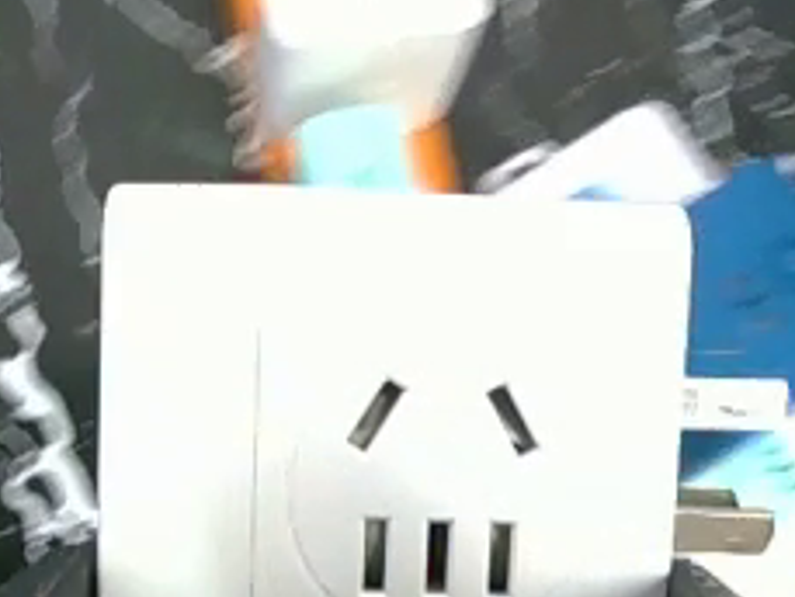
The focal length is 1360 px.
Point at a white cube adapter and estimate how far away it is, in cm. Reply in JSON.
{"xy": [387, 407], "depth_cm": 13.4}
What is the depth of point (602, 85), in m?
0.449
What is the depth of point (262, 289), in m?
0.132
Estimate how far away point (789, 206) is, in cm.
34.5
